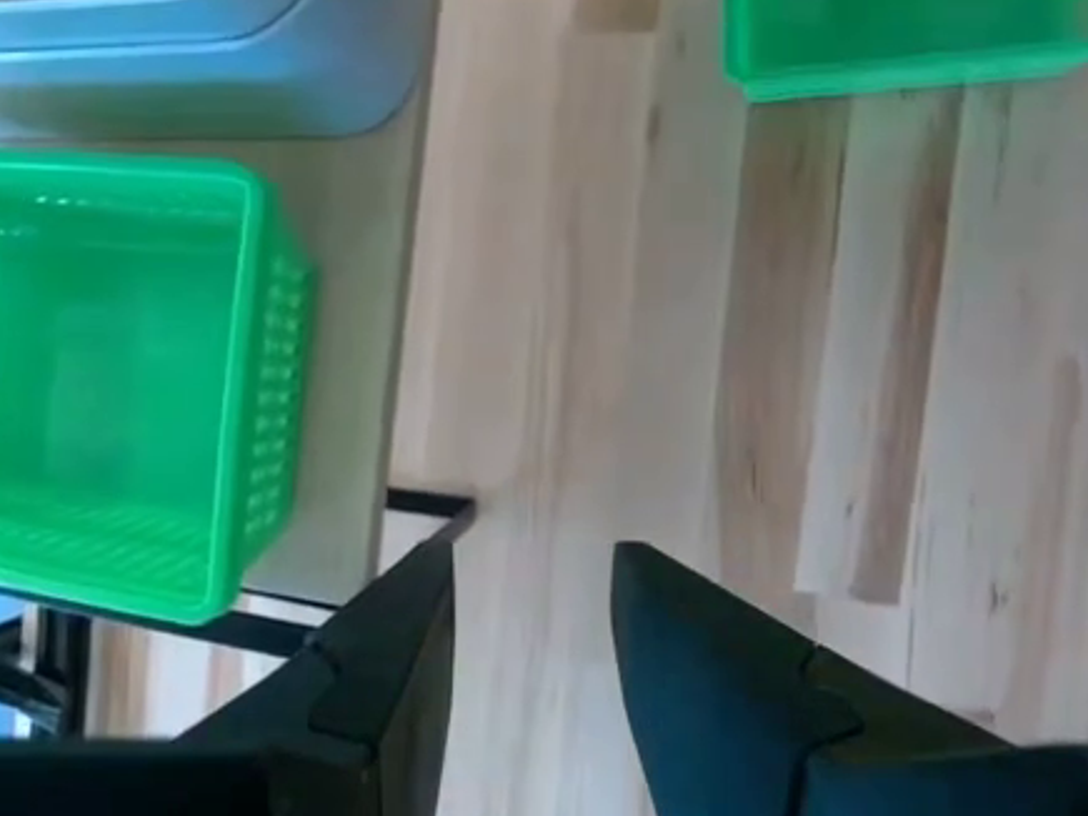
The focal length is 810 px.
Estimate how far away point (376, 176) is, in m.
0.252
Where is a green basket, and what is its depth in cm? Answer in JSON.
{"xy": [43, 304], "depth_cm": 27.6}
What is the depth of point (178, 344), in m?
0.265
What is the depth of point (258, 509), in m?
0.225
